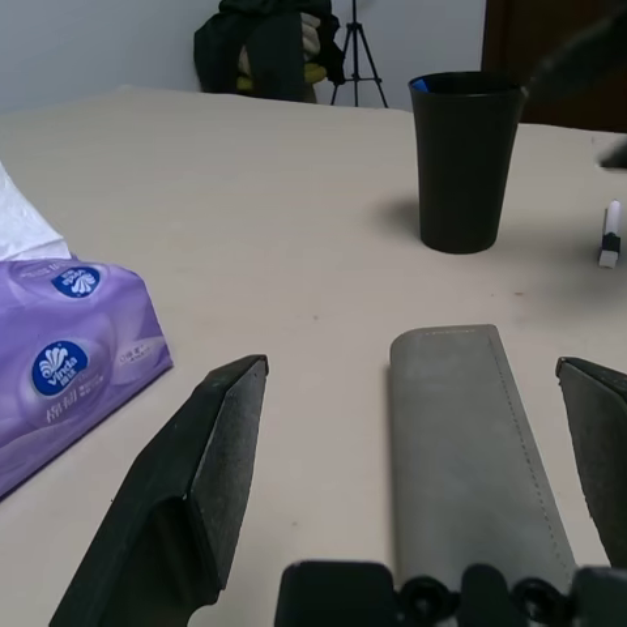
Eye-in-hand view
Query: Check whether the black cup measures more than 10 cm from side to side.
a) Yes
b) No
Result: b
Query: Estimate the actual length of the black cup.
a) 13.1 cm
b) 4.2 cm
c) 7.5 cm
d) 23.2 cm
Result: a
